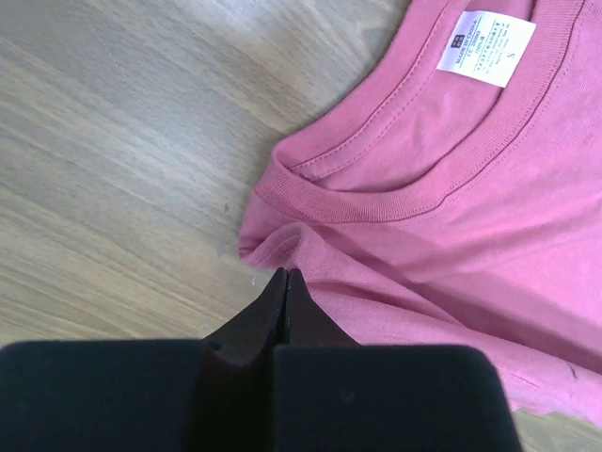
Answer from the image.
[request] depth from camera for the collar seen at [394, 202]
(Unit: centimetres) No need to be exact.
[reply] 20cm
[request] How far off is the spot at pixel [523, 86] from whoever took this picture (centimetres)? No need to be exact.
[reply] 18cm
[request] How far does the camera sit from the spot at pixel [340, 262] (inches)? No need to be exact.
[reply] 8in
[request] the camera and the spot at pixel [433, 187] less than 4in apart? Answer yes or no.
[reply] no
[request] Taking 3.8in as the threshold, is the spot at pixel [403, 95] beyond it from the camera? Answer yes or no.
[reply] yes
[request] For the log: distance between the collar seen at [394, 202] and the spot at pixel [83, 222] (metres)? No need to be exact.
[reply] 0.16m
